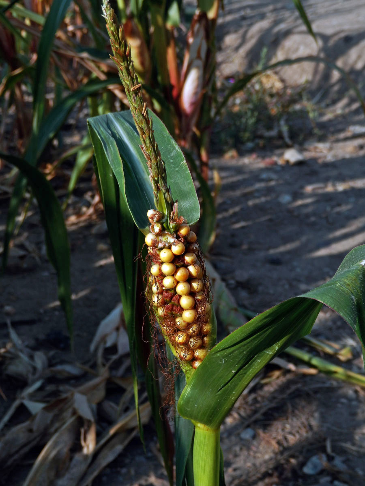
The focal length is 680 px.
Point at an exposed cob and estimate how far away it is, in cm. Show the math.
Position in the image: (179, 289)
Edges: (160, 212), (195, 368)
Span in the image = sqrt((195 - 160)^2 + (368 - 212)^2) = 160 px
Actual span: about 8.2 cm
Depth = focal length * actual span / span in the image = 680 * 8.2 / 160 = 34.8 cm
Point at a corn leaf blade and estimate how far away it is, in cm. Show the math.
Position in the image: (137, 168)
Edges: (101, 115), (192, 223)
Span in the image = sqrt((192 - 101)^2 + (223 - 115)^2) = 141 px
Actual span: about 8.2 cm
Depth = focal length * actual span / span in the image = 680 * 8.2 / 141 = 39.5 cm
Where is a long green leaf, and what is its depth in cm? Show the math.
Position in the image: (129, 290)
Edges: (91, 125), (171, 480)
Span in the image = sqrt((171 - 91)^2 + (480 - 125)^2) = 364 px
Actual span: about 23.2 cm
Depth = focal length * actual span / span in the image = 680 * 23.2 / 364 = 43.3 cm
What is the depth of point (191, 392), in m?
0.36
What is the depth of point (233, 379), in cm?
36.0
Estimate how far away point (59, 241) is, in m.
0.56
